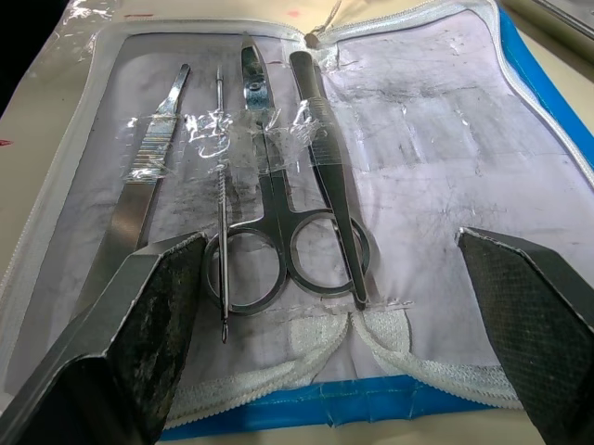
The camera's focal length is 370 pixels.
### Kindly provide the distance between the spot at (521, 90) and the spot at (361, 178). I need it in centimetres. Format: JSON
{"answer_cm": 7.3}

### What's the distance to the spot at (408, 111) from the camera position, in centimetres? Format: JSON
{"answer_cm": 12.5}

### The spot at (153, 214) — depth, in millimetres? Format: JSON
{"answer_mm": 104}

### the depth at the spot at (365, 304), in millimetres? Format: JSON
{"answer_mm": 87}

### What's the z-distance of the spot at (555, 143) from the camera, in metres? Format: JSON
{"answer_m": 0.112}

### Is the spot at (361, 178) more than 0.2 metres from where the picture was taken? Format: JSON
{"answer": false}

